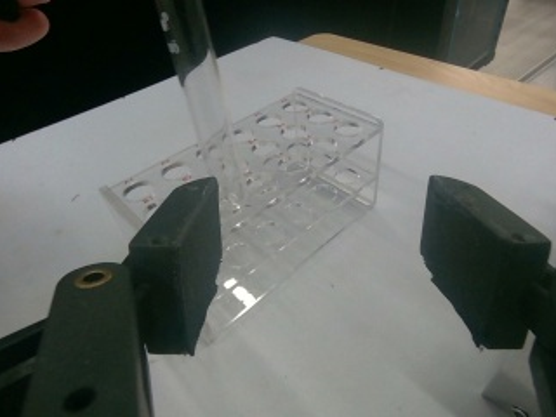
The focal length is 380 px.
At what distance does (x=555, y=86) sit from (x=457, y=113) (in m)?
1.901

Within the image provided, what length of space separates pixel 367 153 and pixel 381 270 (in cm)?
12.9

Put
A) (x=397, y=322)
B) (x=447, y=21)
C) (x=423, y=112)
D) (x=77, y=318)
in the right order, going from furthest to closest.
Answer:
(x=447, y=21) → (x=423, y=112) → (x=397, y=322) → (x=77, y=318)

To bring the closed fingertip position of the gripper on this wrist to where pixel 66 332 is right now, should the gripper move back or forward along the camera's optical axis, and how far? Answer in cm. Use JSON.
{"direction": "back", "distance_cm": 5.5}

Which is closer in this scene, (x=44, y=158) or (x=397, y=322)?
(x=397, y=322)

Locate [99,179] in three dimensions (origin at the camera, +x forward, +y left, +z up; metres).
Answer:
(0.344, 0.159, 0.026)

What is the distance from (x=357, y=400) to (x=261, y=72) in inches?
15.99

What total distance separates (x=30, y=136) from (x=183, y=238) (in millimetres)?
428

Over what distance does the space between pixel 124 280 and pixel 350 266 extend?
192 mm

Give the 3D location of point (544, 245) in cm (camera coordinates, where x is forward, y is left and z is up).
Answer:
(6.2, -4.5, -0.6)

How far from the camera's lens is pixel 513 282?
0.065m

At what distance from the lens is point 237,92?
445mm

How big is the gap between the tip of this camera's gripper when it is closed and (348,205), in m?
0.174

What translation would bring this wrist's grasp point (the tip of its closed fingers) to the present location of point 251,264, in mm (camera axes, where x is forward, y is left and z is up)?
(106, 29, -26)

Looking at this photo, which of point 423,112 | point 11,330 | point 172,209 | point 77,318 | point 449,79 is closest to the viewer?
point 77,318

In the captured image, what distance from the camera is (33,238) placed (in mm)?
296

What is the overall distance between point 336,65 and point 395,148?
0.194 meters

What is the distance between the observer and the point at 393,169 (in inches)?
12.31

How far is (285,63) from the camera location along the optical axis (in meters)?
0.494

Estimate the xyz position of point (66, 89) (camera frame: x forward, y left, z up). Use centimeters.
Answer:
(74.0, 40.5, 22.9)

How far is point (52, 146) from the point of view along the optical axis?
394mm

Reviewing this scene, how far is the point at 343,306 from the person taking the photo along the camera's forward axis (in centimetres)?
22.3

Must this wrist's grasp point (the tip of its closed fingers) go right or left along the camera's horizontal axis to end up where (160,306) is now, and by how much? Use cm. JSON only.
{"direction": "left", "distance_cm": 3.7}

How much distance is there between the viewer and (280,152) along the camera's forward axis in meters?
0.227

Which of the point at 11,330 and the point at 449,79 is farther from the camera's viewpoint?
the point at 449,79

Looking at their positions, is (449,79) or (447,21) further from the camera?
(447,21)

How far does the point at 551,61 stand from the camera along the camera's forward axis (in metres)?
1.960
